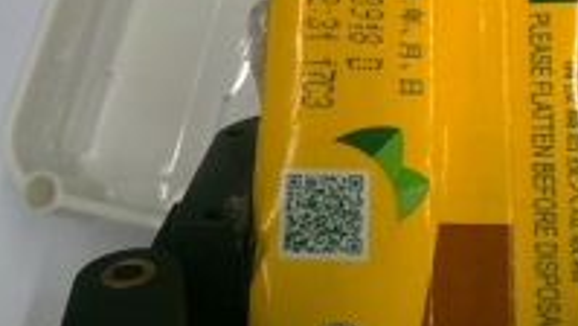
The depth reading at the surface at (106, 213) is 24.3 cm.
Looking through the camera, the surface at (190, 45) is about 28.5 cm away.
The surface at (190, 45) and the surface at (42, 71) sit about 6.2 cm from each other.
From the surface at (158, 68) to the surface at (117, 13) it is 3.3 cm.
